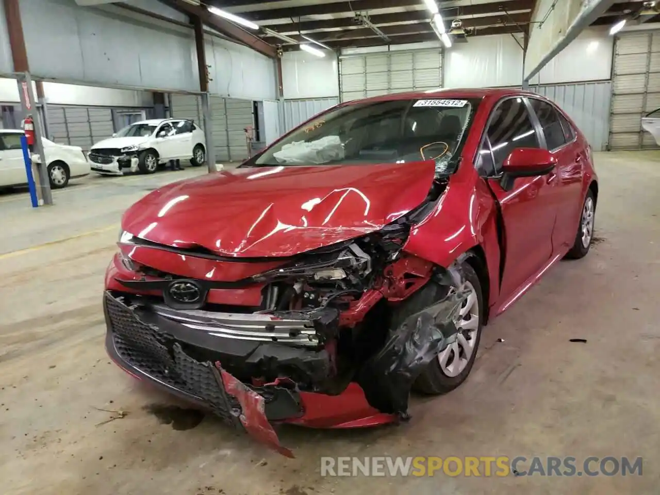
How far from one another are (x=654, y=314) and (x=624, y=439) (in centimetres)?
153

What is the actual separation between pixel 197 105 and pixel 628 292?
17393mm

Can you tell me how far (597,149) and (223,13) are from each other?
12739mm

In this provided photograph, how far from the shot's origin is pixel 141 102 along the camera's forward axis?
18328 millimetres

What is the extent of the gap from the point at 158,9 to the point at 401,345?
12230 mm

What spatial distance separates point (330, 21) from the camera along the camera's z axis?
14992 mm

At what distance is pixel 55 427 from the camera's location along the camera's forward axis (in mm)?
2189

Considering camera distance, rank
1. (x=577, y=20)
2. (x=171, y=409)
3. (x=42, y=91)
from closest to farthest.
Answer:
(x=171, y=409)
(x=577, y=20)
(x=42, y=91)

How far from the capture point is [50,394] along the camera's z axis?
2459mm

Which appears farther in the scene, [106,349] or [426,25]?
[426,25]

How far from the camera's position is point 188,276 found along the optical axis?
1880mm

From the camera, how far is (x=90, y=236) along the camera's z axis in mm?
5984

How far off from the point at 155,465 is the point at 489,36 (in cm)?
1836

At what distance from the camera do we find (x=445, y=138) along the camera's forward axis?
260 centimetres

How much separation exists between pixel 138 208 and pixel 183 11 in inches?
476

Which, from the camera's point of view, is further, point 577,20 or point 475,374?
point 577,20

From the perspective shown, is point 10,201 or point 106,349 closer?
point 106,349

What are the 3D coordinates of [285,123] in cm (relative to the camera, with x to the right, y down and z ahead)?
(-174, -483, 1955)

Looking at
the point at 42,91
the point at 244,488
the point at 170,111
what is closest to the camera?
the point at 244,488

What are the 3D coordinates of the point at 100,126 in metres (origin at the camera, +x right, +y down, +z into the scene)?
(-8.27, -4.37, 18.06)

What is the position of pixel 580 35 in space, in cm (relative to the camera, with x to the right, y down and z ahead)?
(821, -693, 1642)

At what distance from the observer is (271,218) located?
6.21ft

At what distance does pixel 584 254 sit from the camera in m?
4.37
